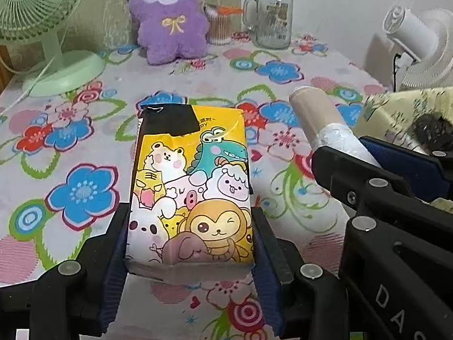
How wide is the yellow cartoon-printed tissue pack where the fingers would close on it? 4.4 centimeters
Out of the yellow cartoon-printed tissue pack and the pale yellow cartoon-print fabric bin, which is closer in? the yellow cartoon-printed tissue pack
